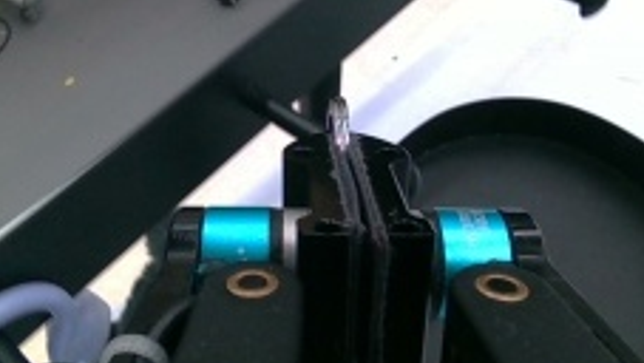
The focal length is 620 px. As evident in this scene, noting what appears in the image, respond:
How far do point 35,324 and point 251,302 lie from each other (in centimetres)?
6.2

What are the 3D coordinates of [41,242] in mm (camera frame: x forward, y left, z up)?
(102, 48, -10)

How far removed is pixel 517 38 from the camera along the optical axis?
1.255ft

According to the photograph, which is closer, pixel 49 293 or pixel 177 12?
pixel 49 293

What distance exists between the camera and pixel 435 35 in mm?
387

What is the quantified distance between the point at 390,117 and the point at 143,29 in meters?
1.12

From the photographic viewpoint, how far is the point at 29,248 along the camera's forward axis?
0.330 feet

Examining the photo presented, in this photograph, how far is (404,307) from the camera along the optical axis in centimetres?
8.3

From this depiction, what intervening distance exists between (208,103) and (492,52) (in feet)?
0.97

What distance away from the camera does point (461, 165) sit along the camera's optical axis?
32.9 centimetres

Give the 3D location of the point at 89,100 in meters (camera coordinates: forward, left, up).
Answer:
(1.229, 0.480, 0.167)

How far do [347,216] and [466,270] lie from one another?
0.060 feet

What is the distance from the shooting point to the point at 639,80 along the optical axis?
1.183ft

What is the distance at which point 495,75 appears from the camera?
367 millimetres

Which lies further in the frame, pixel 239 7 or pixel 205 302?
pixel 239 7

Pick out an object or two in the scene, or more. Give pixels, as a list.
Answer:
- thin clear ring [336, 120]

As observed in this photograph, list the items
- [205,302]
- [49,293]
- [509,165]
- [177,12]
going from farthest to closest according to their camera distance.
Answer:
[177,12], [509,165], [49,293], [205,302]

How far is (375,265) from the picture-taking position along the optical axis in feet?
0.27
